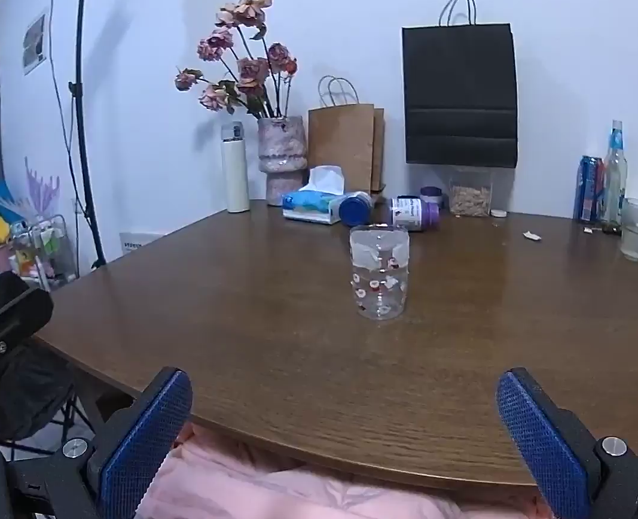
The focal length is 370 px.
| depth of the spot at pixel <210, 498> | 22.9 cm |
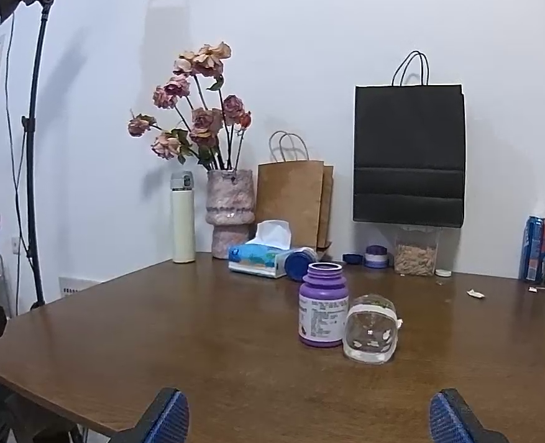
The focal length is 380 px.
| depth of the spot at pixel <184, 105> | 112.2 cm |
